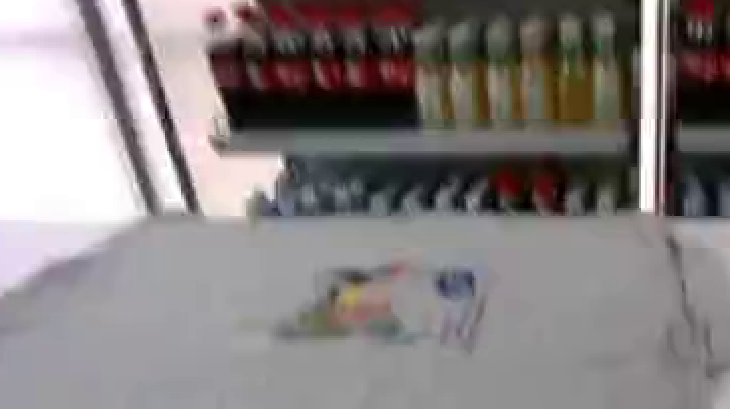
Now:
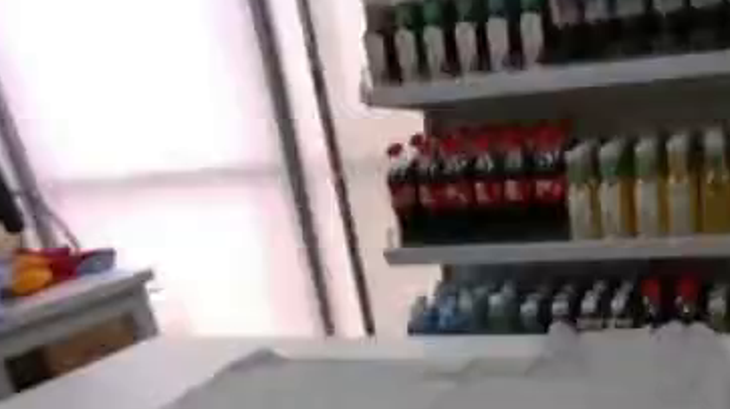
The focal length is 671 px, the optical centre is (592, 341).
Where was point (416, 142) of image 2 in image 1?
[243, 14]
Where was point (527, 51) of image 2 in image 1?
out of view
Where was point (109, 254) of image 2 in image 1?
out of view
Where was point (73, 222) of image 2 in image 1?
out of view
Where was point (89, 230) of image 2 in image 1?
out of view
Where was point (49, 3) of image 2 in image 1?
out of view
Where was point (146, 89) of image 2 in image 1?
out of view
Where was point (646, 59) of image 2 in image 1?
out of view
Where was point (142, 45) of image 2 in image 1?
out of view
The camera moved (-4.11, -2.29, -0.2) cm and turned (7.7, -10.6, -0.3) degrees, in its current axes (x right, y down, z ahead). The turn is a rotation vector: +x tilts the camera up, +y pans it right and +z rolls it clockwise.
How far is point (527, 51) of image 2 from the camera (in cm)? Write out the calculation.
In image 1: out of view, so can't triangulate
Estimated depth ≈ 139.4 cm
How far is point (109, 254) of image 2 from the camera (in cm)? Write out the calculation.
In image 1: out of view, so can't triangulate
Estimated depth ≈ 140.9 cm
